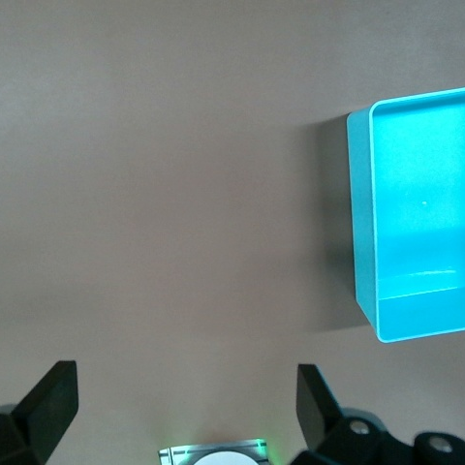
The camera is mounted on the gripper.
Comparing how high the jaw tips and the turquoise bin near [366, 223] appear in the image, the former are lower.
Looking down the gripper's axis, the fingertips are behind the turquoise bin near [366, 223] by 35.3 cm.
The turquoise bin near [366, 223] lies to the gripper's right.
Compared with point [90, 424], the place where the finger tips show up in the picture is higher.
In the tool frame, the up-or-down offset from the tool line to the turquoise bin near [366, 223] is 3.4 cm up.
